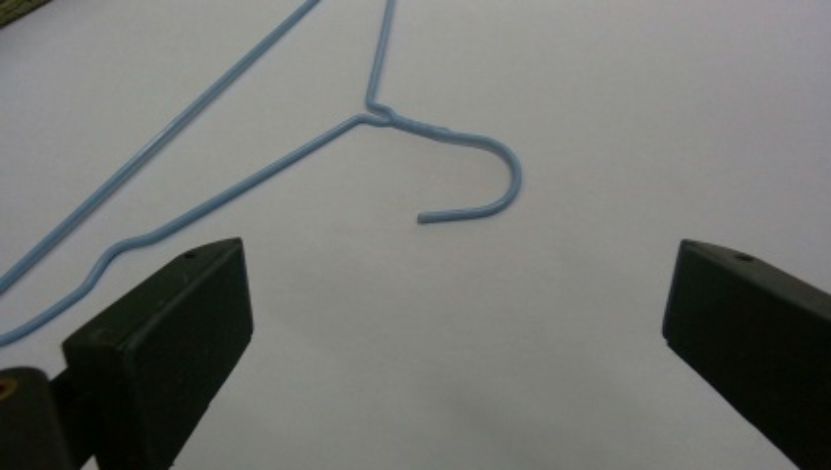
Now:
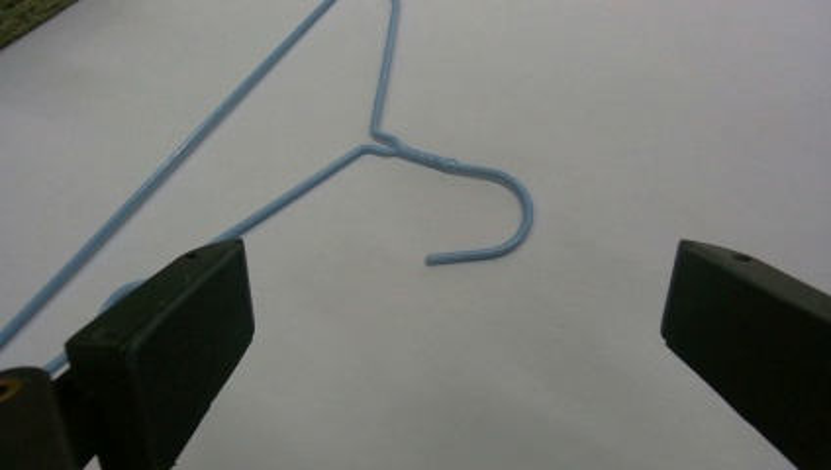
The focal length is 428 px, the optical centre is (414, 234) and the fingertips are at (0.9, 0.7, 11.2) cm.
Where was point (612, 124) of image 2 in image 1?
[599, 100]
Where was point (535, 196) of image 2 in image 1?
[524, 161]
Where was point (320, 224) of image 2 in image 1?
[314, 186]
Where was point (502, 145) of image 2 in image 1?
[493, 116]
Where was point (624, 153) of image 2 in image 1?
[610, 126]
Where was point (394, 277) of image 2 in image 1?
[386, 234]
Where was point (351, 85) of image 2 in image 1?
[348, 61]
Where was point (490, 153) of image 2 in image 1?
[481, 123]
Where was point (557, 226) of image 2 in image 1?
[545, 188]
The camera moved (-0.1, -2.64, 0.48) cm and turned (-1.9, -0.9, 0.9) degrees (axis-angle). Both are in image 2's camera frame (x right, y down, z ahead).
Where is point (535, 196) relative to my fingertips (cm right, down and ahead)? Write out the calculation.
In image 1: (524, 161)
Lens distortion: small
With the camera's turn undone = (524, 161) rotated by (1.9, 0.9, -0.9) degrees = (531, 144)
Shift in y = 144 - 196 = -52 px
Pixels from centre = 144 - 234 = -90 px
Depth = (focal length * move down - pixels from centre * move ahead) / shift = (428 * (-2.64) - (-90) * 0.48) / (-52) = (-1129.92 - (-43.2)) / (-52) = -1086.72 / (-52) = 20.9 cm
Right of the camera = (x - centre x) * depth / focal length = (535 - 414) * 20.9 / 428 = 5.9 cm
Down from the camera = (y - centre y) * depth / focal length = (196 - 234) * 20.9 / 428 = -1.9 cm
From the fingertips = (right, down, depth) - fingertips = (5.9, -1.9, 20.9) - (0.9, 0.7, 11.2) = (5.0, -2.6, 9.7) cm
Between the fingers? no
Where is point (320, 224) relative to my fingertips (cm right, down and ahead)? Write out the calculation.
In image 1: (314, 186)
Lens distortion: small
With the camera's turn undone = (314, 186) rotated by (1.9, 0.9, -0.9) degrees = (320, 173)
Shift in y = 173 - 224 = -51 px
Pixels from centre = 173 - 234 = -61 px
Depth = (focal length * move down - pixels from centre * move ahead) / shift = (428 * (-2.64) - (-61) * 0.48) / (-51) = (-1129.92 - (-29.28)) / (-51) = -1100.64 / (-51) = 21.6 cm
Right of the camera = (x - centre x) * depth / focal length = (320 - 414) * 21.6 / 428 = -4.7 cm
Down from the camera = (y - centre y) * depth / focal length = (224 - 234) * 21.6 / 428 = -0.5 cm
From the fingertips = (right, down, depth) - fingertips = (-4.7, -0.5, 21.6) - (0.9, 0.7, 11.2) = (-5.6, -1.2, 10.4) cm
Between the fingers? no
